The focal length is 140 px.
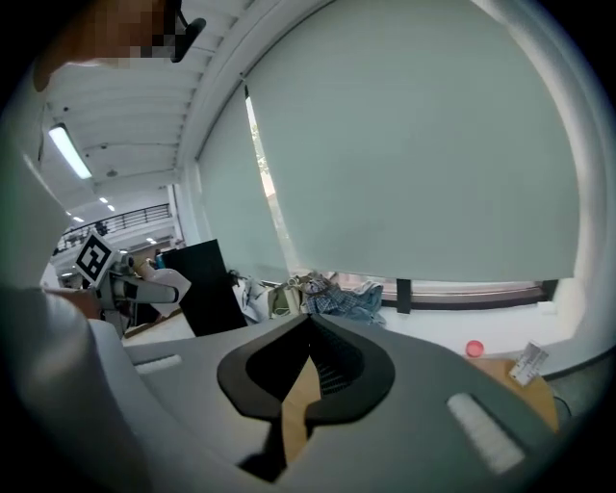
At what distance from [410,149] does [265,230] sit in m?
1.131

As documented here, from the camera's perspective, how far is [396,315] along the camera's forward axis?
71.5 centimetres

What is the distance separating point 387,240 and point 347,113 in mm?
663

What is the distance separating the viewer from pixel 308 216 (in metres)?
0.917

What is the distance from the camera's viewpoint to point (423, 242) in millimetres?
553

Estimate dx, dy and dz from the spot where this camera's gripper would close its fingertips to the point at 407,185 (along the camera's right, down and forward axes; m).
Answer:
(0.422, -0.301, 0.423)

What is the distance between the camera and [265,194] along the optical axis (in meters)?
1.096

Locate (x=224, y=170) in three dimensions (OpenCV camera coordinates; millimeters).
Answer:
(-960, -815, 1399)

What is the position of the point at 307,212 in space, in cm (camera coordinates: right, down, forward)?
(-1.8, -19.8, 91.3)

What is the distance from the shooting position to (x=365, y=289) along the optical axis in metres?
0.788

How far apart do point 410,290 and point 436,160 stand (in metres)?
0.623

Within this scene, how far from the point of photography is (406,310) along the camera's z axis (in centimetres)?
69.3

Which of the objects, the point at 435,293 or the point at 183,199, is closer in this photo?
the point at 435,293

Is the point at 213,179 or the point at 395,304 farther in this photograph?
the point at 213,179

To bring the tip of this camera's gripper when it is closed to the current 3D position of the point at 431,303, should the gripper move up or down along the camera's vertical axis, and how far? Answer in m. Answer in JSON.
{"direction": "down", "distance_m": 0.287}

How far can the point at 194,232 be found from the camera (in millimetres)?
2150

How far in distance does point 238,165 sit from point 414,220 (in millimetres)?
1474

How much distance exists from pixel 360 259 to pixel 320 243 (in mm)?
276

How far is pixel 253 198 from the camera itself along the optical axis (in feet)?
3.938

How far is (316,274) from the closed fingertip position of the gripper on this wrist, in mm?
883

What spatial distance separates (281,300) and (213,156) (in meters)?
1.929

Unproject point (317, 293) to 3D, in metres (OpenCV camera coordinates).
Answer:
(0.034, 0.245, 0.694)

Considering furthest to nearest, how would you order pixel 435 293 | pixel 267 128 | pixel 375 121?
pixel 267 128 → pixel 435 293 → pixel 375 121

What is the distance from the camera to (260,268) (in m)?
1.440

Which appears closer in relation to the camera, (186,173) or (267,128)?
(267,128)

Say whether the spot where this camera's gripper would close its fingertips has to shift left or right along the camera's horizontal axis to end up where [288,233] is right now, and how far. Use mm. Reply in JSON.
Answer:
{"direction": "left", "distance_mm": 158}

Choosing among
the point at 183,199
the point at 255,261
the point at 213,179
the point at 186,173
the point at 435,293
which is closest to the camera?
the point at 435,293
